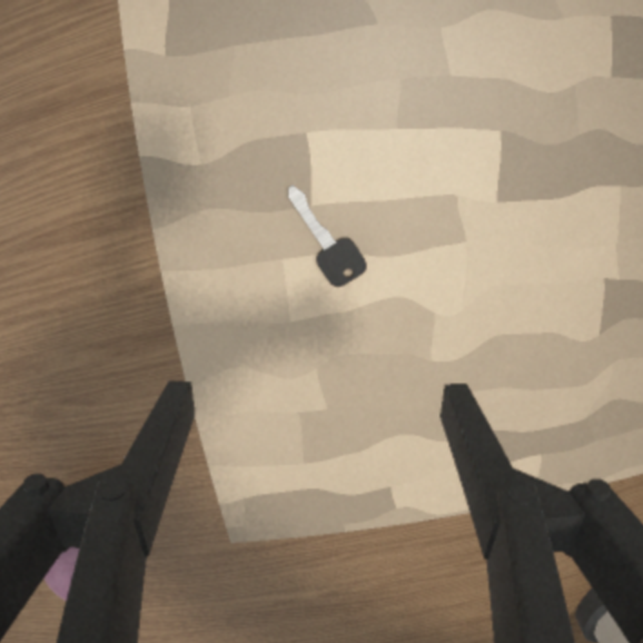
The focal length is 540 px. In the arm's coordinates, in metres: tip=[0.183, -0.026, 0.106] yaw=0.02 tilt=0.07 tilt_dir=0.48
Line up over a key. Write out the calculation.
Key: at (333, 249)
Where the gripper would land: (302, 252)
Error right in the image ≈ 0.012 m
Error up in the image ≈ 0.003 m
Image right, in the arm's axes = (cos(yaw), sin(yaw)) = (cos(0.02), sin(0.02)) = (1.000, 0.020)
Image up, in the arm's axes = (-sin(yaw), cos(yaw)) = (-0.020, 1.000)
Move = error right · image right + error up · image up = 0.012 · (1.000, 0.020) + 0.003 · (-0.020, 1.000) = (0.012, 0.003) m
Goal = tip + move = (0.183, -0.026) + (0.012, 0.003) = (0.195, -0.023) m
Length of the move = √(0.012² + 0.003²) = 0.012 m
Lined up to begin with (within 0.02 m)? 0.012 < 0.02, so yes
